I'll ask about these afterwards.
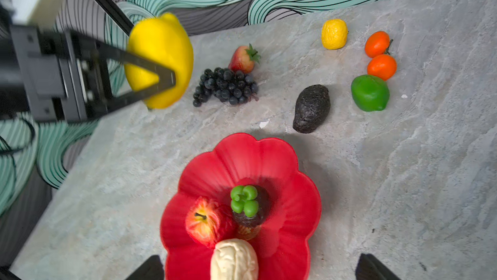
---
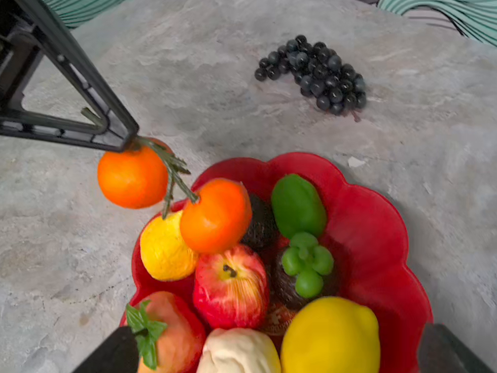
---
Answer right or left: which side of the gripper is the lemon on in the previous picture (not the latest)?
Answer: right
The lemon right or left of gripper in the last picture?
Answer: right
